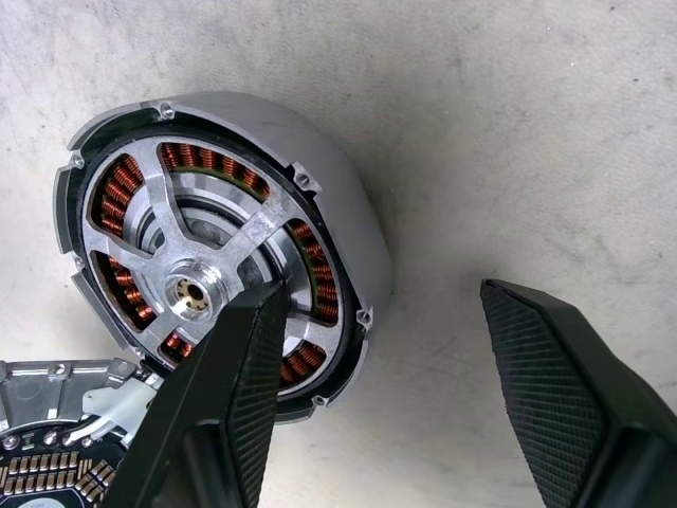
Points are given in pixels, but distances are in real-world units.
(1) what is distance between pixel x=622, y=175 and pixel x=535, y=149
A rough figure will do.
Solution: 20 mm
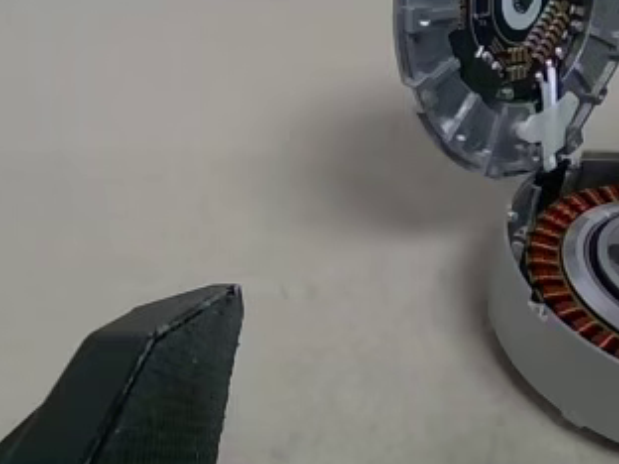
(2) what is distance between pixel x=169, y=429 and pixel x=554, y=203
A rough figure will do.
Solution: 108 mm
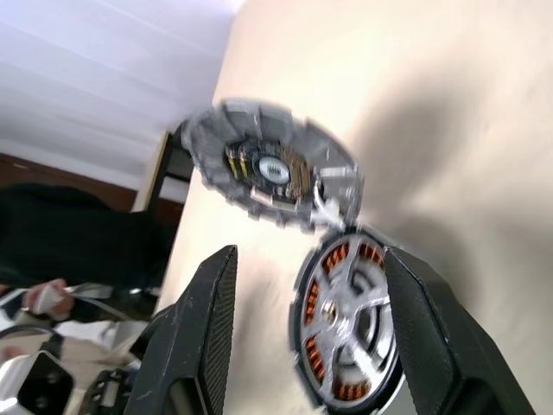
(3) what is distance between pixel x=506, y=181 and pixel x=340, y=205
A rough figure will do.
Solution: 64 mm
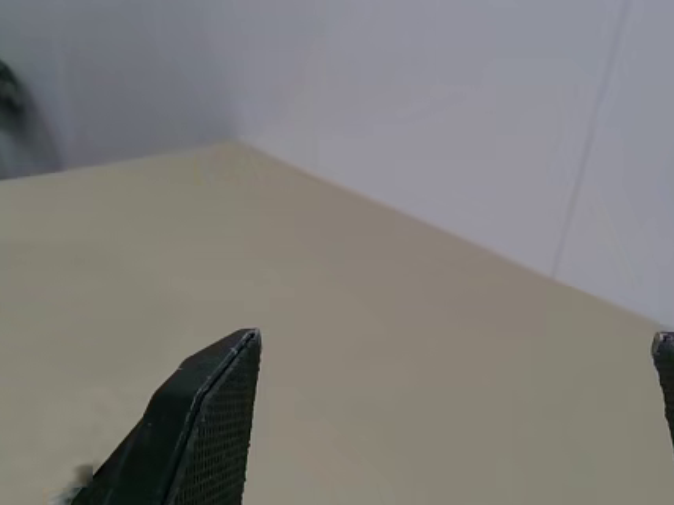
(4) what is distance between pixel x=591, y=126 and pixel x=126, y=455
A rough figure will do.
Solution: 590 mm
